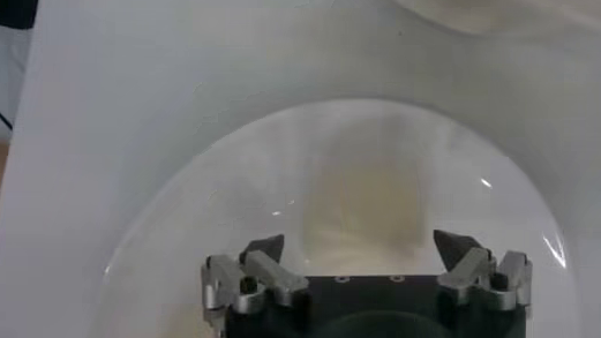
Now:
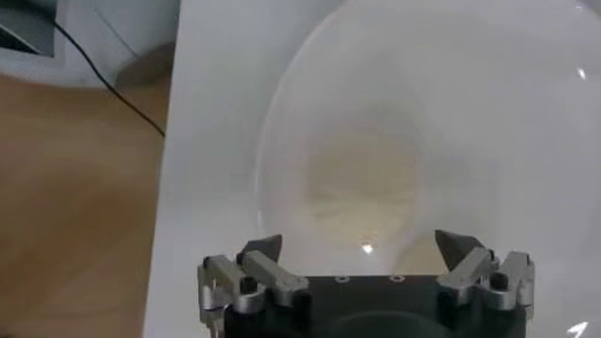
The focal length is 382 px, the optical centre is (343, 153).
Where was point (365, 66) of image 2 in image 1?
[242, 208]
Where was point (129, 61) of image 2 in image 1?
hidden
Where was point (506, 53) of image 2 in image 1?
[412, 190]
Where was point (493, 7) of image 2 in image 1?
[393, 143]
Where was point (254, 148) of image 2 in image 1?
[103, 303]
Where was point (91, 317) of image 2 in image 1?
out of view
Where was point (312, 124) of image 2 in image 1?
[175, 275]
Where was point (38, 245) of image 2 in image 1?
out of view
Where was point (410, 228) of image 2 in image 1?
out of view
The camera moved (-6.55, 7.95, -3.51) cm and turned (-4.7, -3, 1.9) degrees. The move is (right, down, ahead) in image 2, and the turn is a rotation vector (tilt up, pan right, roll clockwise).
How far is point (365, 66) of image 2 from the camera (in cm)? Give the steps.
In image 1: (242, 208)
Lens distortion: small
With the camera's turn undone = (242, 208) rotated by (4.7, 3, -1.9) degrees = (265, 179)
Parallax in y = 179 - 66 = 113 px
Pixels from centre = 179 - 153 = 26 px
Depth = (focal length * move down - pixels from centre * move ahead) / parallax = (382 * 7.95 - 26 * (-3.51)) / 113 = (3036.9 - (-91.26)) / 113 = 3128.16 / 113 = 27.7 cm
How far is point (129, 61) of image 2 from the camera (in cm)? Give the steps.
In image 1: hidden, so can't triangulate
Depth by eye ~ 78.7 cm
